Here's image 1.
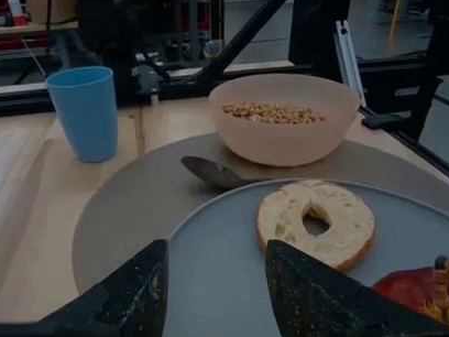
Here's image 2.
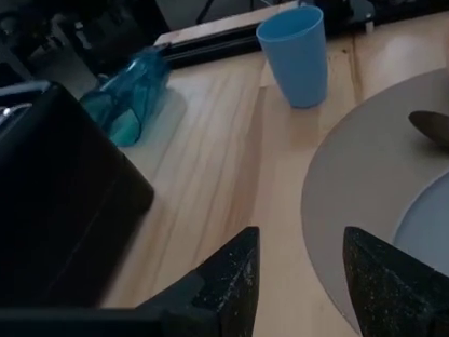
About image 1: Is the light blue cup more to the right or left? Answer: Left
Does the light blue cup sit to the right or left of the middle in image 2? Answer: Right
